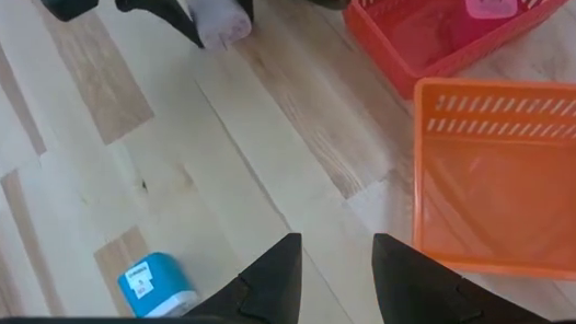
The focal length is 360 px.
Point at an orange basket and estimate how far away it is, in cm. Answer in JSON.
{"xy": [536, 150], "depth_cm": 25.5}
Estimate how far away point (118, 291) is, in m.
0.256
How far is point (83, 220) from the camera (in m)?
0.273
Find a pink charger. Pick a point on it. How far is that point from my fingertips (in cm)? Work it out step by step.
Where the fingertips would meet: pixel (339, 246), depth ≈ 10.9 cm
Pink charger: pixel (482, 6), depth ≈ 24.8 cm
Ahead = object depth - fingertip depth = 24.8 - 10.9 = 13.9 cm
Right of the fingertips ≈ 11.4 cm
Down from the fingertips ≈ -14.5 cm
Distance = √(ahead² + right² + down²) = √(13.9² + 11.4² + (-14.5)²) = 23.1 cm
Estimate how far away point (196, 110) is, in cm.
29.1
